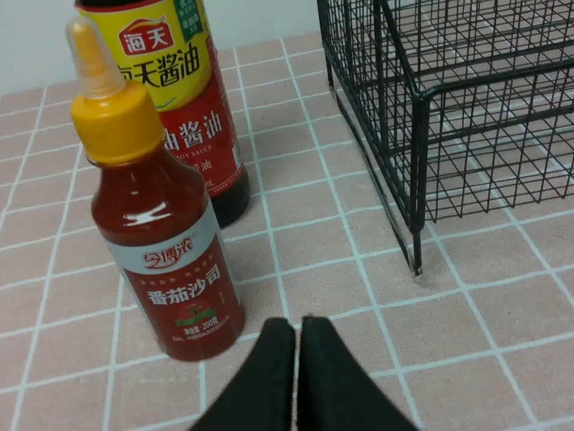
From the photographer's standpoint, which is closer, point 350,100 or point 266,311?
point 266,311

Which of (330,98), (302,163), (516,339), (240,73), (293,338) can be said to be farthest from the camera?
(240,73)

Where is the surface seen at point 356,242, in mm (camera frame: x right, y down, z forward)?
(42, 16, 326)

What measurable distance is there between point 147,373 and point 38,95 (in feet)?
1.211

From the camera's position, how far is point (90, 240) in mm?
360

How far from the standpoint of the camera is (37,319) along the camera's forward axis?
1.029 feet

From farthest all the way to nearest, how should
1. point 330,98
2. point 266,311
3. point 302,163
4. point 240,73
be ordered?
point 240,73
point 330,98
point 302,163
point 266,311

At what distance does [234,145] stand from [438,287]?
146 millimetres

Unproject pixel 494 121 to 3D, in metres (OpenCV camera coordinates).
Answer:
(0.151, -0.069, 0.396)

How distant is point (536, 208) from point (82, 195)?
31.1cm

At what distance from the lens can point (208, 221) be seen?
235 millimetres

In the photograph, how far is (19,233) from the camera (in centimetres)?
37.6

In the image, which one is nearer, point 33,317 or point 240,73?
point 33,317

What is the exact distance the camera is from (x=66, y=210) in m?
0.389

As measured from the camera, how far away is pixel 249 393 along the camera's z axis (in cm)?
8.3

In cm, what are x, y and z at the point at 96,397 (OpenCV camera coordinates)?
(-9.5, 9.1, 26.9)

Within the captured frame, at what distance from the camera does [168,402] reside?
0.262m

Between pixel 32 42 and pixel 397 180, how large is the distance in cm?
40.5

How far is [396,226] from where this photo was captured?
0.327 meters

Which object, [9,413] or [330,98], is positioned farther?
[330,98]

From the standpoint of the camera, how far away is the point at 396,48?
225 mm

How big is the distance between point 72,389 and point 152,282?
8.8 cm

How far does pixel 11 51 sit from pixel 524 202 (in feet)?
1.563
